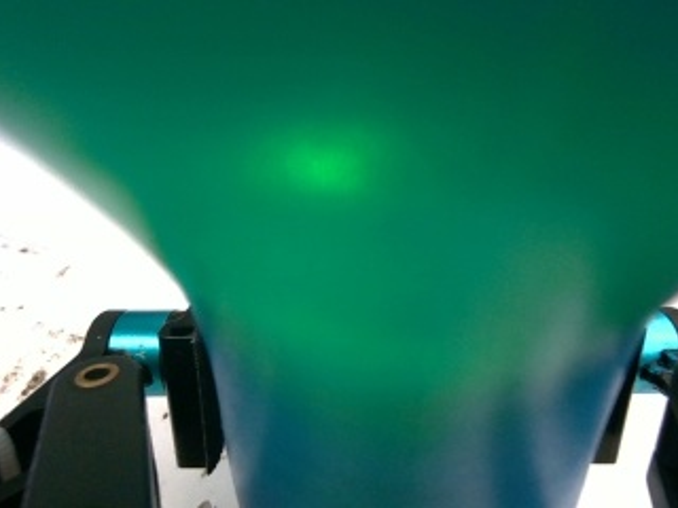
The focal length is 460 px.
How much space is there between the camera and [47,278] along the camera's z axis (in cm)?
20.8

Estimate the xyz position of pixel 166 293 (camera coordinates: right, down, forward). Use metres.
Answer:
(-0.075, 0.017, 0.198)

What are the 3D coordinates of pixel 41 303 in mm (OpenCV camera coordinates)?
(-129, 22, 196)

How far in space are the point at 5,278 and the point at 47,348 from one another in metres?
0.056

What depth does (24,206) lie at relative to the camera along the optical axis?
25.1 centimetres

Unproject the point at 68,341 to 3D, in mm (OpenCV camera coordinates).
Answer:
(-107, 35, 180)

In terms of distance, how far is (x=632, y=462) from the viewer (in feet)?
0.452

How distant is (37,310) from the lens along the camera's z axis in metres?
0.194

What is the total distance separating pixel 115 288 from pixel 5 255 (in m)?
0.069

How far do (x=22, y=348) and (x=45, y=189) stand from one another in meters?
0.120

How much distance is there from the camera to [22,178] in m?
0.272

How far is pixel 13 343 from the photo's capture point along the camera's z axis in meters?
0.181

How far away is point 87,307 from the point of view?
0.193 m

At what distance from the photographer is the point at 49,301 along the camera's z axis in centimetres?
19.7

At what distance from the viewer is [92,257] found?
217mm

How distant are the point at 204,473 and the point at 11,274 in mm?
143
